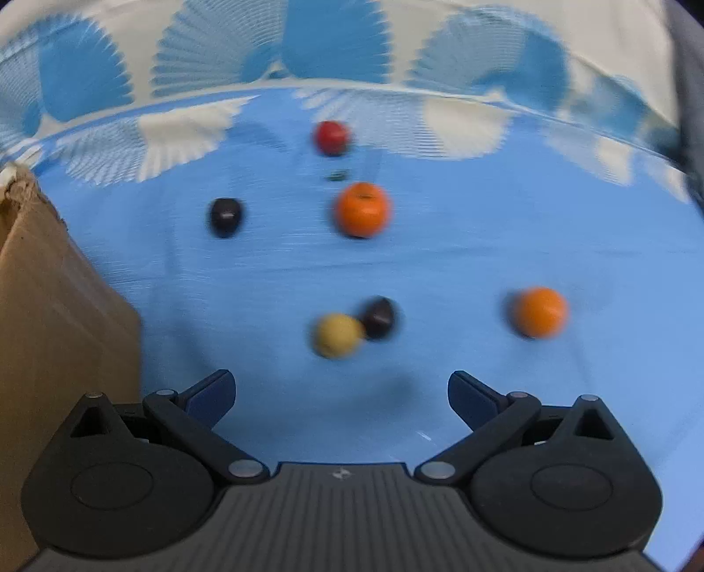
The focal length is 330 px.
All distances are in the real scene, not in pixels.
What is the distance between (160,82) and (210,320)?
28.9 cm

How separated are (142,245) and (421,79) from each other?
0.358 metres

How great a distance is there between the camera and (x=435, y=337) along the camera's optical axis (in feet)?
0.652

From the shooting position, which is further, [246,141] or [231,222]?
[246,141]

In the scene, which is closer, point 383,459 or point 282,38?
point 383,459

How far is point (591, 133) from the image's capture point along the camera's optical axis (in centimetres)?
37.3

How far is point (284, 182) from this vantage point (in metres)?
0.248

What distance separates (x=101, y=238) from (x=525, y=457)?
0.296 meters

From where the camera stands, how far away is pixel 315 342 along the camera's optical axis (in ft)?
0.619

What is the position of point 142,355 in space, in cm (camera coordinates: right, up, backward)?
(-12.7, -3.8, -17.6)

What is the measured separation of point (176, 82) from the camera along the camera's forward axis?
0.272m

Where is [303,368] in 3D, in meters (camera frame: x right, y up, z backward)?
(-0.023, -0.041, -0.183)

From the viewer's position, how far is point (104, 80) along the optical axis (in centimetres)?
23.4

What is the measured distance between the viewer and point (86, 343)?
4.65 inches

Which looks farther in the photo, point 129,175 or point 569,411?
point 129,175

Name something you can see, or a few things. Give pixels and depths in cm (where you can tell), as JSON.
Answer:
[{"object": "orange", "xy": [540, 312], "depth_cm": 19.2}, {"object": "cardboard box wall", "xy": [60, 316]}, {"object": "yellow fruit", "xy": [337, 336], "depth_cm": 17.7}, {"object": "dark fruit", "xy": [224, 216], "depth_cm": 21.0}]

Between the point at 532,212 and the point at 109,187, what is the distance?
0.398 meters

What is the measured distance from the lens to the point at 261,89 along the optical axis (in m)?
0.296
